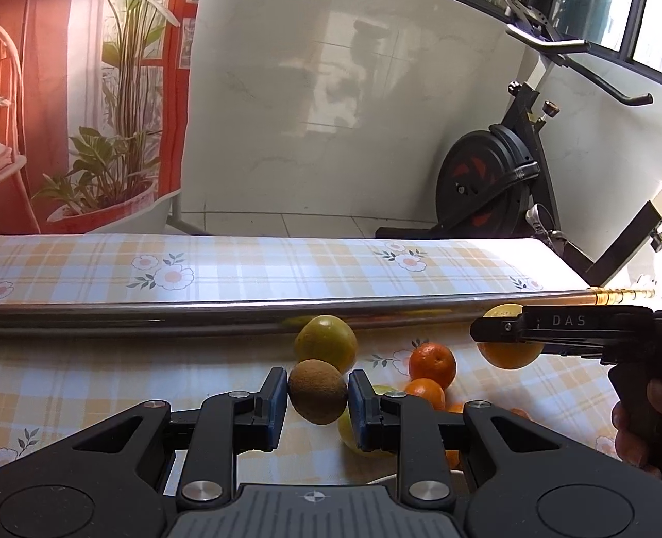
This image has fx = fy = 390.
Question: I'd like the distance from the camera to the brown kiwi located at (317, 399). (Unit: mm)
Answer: 136 millimetres, roughly.

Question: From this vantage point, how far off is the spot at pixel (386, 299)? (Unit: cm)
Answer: It's 34.0 centimetres away.

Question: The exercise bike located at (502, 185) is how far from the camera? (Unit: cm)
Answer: About 112.6 centimetres.

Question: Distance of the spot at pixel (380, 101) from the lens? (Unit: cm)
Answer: The camera is 135.0 centimetres from the spot at pixel (380, 101).

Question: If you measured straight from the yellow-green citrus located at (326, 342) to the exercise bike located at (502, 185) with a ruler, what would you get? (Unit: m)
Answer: About 1.067 metres.

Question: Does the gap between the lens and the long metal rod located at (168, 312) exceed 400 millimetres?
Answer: No

